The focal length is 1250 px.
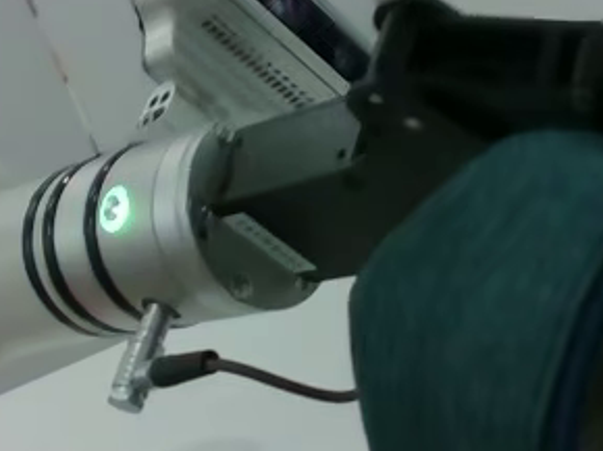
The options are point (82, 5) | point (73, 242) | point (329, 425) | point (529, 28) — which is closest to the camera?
point (529, 28)

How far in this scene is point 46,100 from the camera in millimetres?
1412

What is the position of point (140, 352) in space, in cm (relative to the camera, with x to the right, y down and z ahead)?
(-4.2, 3.3, 32.8)

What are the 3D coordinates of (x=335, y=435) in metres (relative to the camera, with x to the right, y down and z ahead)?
(0.014, 0.086, 0.511)

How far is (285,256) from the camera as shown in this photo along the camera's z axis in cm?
31.9

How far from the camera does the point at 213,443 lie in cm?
54.2

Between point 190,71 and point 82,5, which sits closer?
point 190,71

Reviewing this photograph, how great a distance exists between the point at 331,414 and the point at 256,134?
242 mm

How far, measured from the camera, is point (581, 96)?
24.1 centimetres

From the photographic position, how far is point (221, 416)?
1.850 ft

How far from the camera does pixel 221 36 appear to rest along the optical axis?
37.4 centimetres

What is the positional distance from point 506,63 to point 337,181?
0.049 meters

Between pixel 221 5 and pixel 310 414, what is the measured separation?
221mm

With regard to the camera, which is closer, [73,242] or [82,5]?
[73,242]

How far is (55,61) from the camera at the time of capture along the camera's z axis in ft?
4.531

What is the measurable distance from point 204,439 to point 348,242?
0.882 ft

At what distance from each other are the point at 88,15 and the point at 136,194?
3.541 ft

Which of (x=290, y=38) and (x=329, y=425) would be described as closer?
(x=290, y=38)

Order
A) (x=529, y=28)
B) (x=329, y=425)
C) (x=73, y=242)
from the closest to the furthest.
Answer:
(x=529, y=28), (x=73, y=242), (x=329, y=425)

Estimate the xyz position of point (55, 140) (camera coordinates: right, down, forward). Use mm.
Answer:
(-279, -97, 1428)

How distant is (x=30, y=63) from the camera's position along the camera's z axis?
1396 millimetres

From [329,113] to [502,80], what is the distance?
0.049 m

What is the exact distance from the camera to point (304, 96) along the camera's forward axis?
387 millimetres
